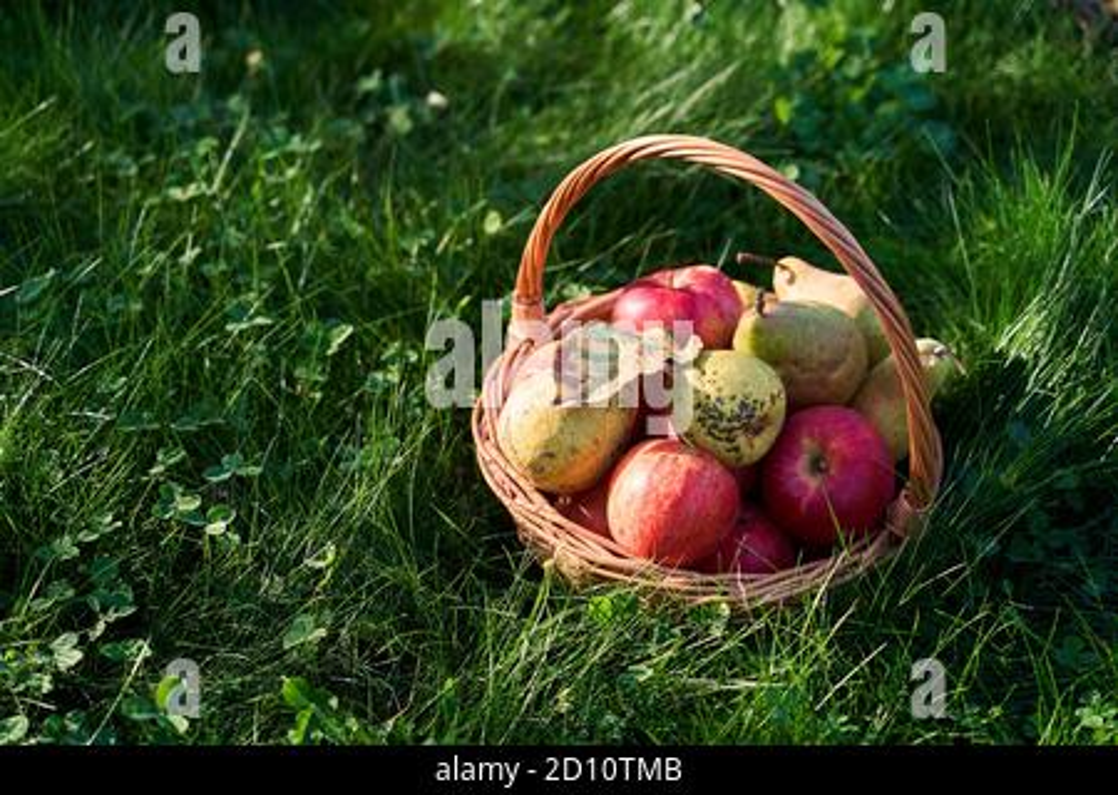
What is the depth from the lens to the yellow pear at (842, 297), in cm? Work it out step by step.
Opposite edges: (774, 266), (889, 351)
Real size across the line of sight ≈ 26.5 cm
Size in the image = √((889 - 774)² + (351 - 266)²) = 143 px
Focal length ≈ 1580 px
Depth = focal length · real size / size in the image = 1580 · 26.5 / 143 = 292.8 cm
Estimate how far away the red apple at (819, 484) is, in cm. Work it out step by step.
Opposite edges: (827, 405), (827, 546)
Real size across the line of sight ≈ 23.6 cm
Size in the image = 546 - 405 = 141 px
Depth = focal length · real size / size in the image = 1580 · 23.6 / 141 = 264.5 cm
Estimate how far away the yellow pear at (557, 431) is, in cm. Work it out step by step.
Opposite edges: (501, 410), (618, 455)
Real size across the line of sight ≈ 20.9 cm
Size in the image = √((618 - 501)² + (455 - 410)²) = 125 px
Depth = focal length · real size / size in the image = 1580 · 20.9 / 125 = 264.2 cm
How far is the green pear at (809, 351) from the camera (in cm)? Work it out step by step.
Opposite edges: (735, 349), (868, 350)
Real size across the line of sight ≈ 23.2 cm
Size in the image = √((868 - 735)² + (350 - 349)²) = 133 px
Depth = focal length · real size / size in the image = 1580 · 23.2 / 133 = 275.6 cm
